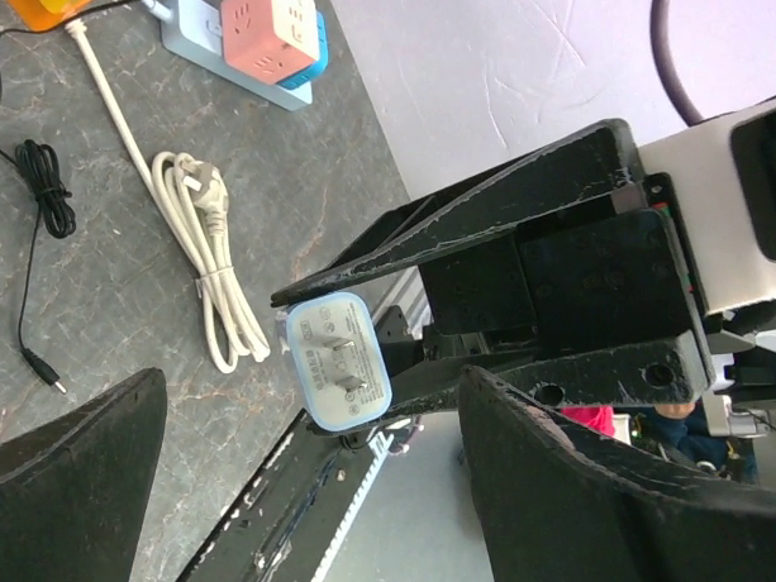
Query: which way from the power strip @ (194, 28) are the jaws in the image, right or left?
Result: right
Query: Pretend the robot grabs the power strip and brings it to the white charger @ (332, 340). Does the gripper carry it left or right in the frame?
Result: right
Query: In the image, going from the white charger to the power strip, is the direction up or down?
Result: up
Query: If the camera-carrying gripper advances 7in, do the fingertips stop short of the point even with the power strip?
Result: Yes
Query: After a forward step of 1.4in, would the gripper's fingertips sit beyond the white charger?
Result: Yes
